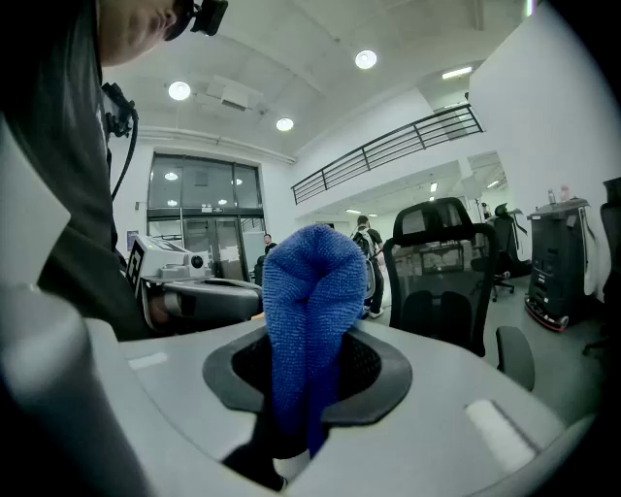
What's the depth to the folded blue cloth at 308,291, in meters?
0.076 m

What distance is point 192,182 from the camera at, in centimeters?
347.1 cm

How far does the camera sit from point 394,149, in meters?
3.123 m

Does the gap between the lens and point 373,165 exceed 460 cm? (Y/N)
N

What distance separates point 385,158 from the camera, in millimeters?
3309 mm

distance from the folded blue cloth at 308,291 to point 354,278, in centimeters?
2.6 cm

